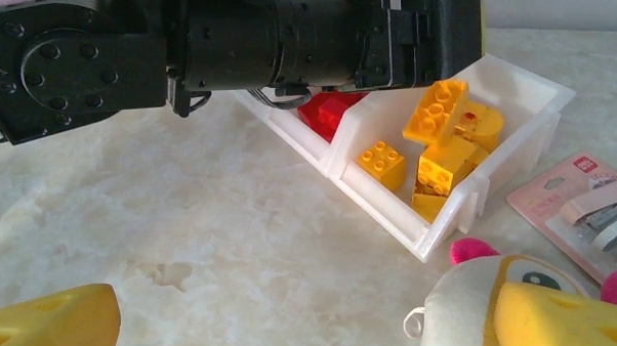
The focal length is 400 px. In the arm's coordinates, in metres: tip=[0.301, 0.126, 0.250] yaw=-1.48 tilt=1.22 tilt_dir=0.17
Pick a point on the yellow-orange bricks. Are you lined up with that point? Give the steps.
Yellow-orange bricks: pixel (381, 164)
Going straight down, the gripper lands: below the image
Offset right in the image ≈ 0.029 m
Offset up in the image ≈ 0.203 m
Image right, in the arm's axes = (cos(yaw), sin(yaw)) = (cos(-1.48), sin(-1.48)) = (0.091, -0.996)
Image up, in the arm's axes = (-sin(yaw), cos(yaw)) = (0.996, 0.091)
Move = offset right · image right + offset up · image up = 0.029 · (0.091, -0.996) + 0.203 · (0.996, 0.091) = (0.205, -0.010) m
Target = tip + move = (0.301, 0.126) + (0.205, -0.010) = (0.506, 0.116) m
Length of the move = √(0.205² + (-0.010)²) = 0.205 m
Lined up (within 0.02 m)? 0.205 ≥ 0.02, so no
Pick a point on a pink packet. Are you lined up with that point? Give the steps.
Pink packet: pixel (582, 198)
Going straight down, the gripper lands: below the image
Offset right in the image ≈ 0.183 m
Offset up in the image ≈ 0.155 m
Image right, in the arm's axes = (cos(yaw), sin(yaw)) = (cos(-1.48), sin(-1.48)) = (0.091, -0.996)
Image up, in the arm's axes = (-sin(yaw), cos(yaw)) = (0.996, 0.091)
Move = offset right · image right + offset up · image up = 0.183 · (0.091, -0.996) + 0.155 · (0.996, 0.091) = (0.171, -0.168) m
Target = tip + move = (0.301, 0.126) + (0.171, -0.168) = (0.472, -0.042) m
Length of the move = √(0.171² + (-0.168)²) = 0.240 m
Lined up (within 0.02 m)? 0.240 ≥ 0.02, so no
